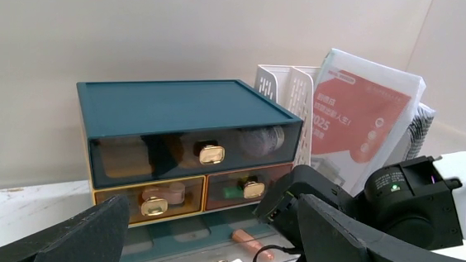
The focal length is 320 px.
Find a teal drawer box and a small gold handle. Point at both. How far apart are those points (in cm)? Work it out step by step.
Teal drawer box: pixel (152, 131), depth ~ 42.3 cm
Small gold handle: pixel (156, 206), depth ~ 46.5 cm
Offset across the image ~ 10.3 cm
Depth offset = 46.5 - 42.3 = 4.2 cm
Distance = sqrt(offset across the image**2 + depth offset**2) = sqrt(10.3**2 + 4.2**2) = 11.1 cm
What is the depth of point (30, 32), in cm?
57.0
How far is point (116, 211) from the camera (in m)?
0.133
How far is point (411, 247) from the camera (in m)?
0.084
